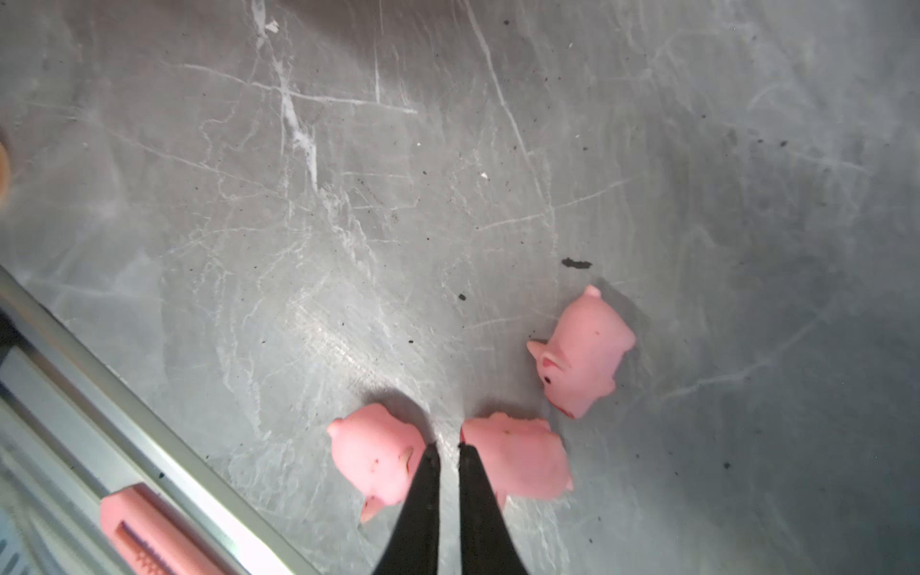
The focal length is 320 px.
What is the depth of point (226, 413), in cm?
17.2
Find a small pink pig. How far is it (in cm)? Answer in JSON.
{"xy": [522, 454], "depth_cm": 12.9}
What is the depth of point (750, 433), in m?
0.144
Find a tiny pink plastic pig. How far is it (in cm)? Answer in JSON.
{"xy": [580, 358], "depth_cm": 12.5}
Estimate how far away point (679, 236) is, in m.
0.148
